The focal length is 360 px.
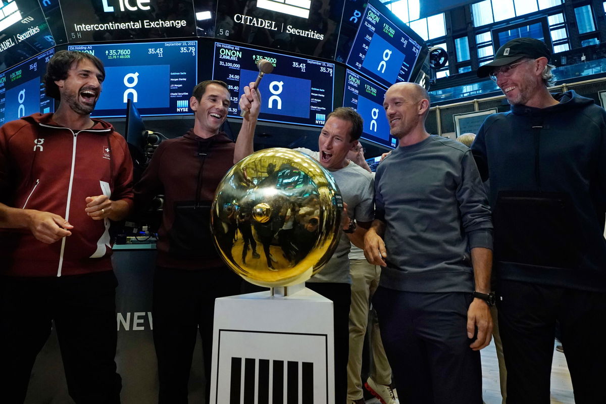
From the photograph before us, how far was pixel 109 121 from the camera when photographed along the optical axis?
317cm

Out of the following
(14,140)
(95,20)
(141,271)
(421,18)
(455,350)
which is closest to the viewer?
(455,350)

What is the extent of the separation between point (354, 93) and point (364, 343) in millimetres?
2464

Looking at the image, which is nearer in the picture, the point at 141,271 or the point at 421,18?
the point at 141,271

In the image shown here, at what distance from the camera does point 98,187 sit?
1.38 metres

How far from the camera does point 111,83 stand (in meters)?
3.13

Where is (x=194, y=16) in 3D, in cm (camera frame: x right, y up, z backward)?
(-93, 160, -306)

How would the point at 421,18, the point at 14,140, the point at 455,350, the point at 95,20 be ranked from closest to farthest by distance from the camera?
the point at 455,350
the point at 14,140
the point at 95,20
the point at 421,18

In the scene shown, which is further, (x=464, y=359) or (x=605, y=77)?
(x=605, y=77)

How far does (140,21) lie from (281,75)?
1286 mm

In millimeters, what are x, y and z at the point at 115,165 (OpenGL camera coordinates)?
(-781, 152, -1479)

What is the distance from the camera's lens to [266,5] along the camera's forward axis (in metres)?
3.15

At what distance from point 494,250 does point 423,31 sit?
13.1 meters

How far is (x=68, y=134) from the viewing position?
55.3 inches

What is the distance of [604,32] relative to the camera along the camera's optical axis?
9.66 meters

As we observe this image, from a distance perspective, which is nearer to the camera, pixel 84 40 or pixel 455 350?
pixel 455 350

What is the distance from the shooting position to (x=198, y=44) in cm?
313

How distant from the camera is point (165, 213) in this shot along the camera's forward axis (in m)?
1.49

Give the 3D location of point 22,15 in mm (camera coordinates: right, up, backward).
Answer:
(-2632, 1751, -3334)

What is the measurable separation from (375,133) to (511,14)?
401 inches

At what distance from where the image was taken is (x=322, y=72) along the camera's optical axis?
3.50 m

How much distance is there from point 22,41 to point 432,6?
9.22 metres

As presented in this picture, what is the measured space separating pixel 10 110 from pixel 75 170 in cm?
327
